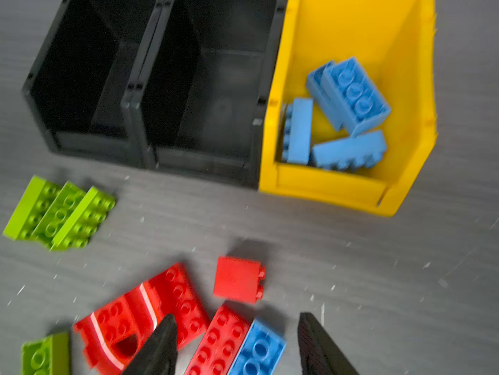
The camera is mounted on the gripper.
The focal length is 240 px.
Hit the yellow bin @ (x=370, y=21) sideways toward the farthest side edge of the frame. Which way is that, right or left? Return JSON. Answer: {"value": "left"}
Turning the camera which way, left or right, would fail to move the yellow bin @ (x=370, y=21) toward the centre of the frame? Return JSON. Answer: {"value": "left"}
